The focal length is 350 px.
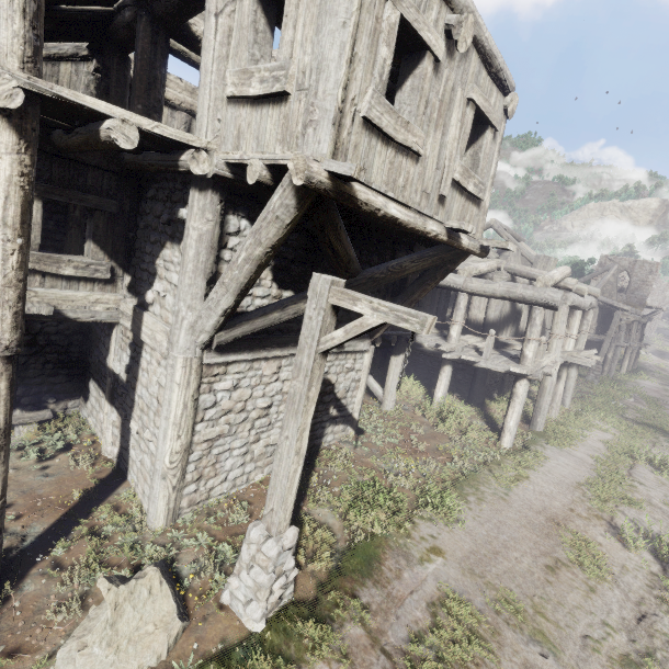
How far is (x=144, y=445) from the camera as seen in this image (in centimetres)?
645

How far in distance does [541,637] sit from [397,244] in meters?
7.89

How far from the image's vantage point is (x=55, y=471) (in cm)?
721

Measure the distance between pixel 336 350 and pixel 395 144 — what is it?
4.63 meters

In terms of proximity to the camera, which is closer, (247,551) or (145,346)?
(247,551)

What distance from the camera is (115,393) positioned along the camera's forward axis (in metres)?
7.38

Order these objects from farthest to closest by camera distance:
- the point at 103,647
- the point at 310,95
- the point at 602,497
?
1. the point at 602,497
2. the point at 103,647
3. the point at 310,95

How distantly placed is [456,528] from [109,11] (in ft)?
40.1

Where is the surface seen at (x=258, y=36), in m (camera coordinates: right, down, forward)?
(-0.99, -3.88, 4.58)

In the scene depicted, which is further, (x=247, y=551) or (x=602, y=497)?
(x=602, y=497)

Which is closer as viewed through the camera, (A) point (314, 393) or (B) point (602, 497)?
(A) point (314, 393)

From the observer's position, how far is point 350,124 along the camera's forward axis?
3994 millimetres

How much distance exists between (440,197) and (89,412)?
9190 millimetres

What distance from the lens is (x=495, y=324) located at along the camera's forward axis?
13.2m

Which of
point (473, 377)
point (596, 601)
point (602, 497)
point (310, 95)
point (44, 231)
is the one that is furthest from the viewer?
point (473, 377)

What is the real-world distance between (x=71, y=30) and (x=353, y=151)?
23.5ft

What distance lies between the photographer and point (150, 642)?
171 inches

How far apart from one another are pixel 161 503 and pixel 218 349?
2.82m

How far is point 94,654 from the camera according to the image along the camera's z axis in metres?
4.05

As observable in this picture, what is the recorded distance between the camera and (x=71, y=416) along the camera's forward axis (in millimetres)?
9046

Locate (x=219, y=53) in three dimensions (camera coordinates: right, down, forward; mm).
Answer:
(-1544, -3796, 4751)

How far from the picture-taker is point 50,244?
9.73 meters

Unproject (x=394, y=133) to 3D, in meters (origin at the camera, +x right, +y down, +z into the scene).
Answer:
(0.76, -2.55, 4.45)
